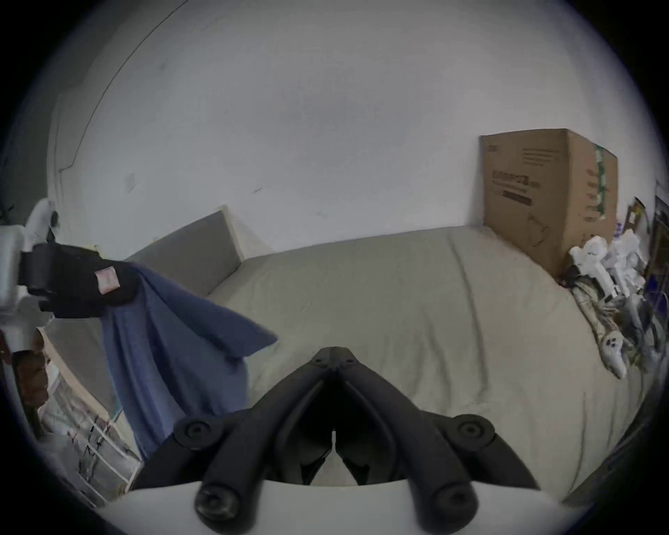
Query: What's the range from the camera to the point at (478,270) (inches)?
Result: about 22 inches
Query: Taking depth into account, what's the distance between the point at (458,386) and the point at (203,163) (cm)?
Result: about 155 centimetres
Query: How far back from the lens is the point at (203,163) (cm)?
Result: about 97 centimetres
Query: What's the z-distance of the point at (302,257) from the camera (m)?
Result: about 1.00 metres
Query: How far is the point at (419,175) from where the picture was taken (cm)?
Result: about 87 centimetres
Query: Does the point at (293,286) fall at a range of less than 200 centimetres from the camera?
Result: yes
